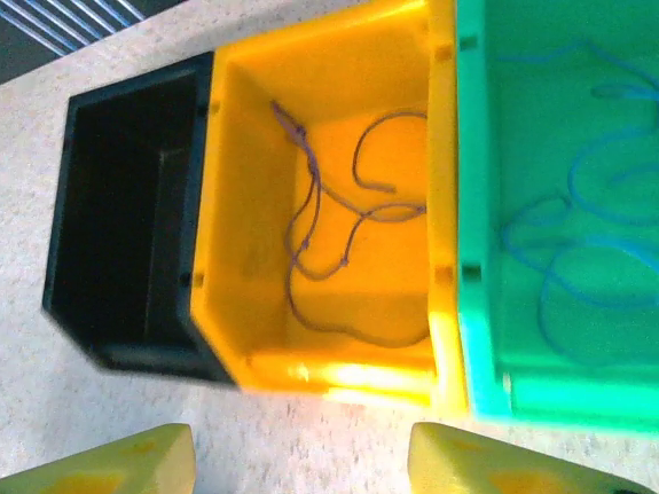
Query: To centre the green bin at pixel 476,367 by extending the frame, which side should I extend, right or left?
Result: Right.
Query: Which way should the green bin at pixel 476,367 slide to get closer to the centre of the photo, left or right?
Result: Left.
